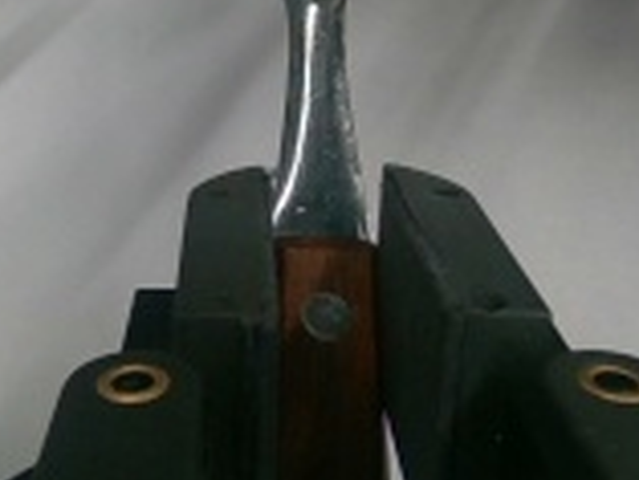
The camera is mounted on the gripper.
depth from camera for the spot at pixel (425, 30)
Give it in cm. Number only.
Answer: 23.5
How far back from the lens is the spot at pixel (63, 2) in cm? Number only.
Answer: 22.1
What's nearer the camera in this picture, the spot at pixel (498, 282) or the spot at pixel (453, 115)?
Answer: spot at pixel (498, 282)
Let me know the depth of the spot at pixel (535, 201). Give it in cm. Number only.
Answer: 21.0
Camera distance of the spot at pixel (274, 42) in cm? Number only.
Answer: 22.4
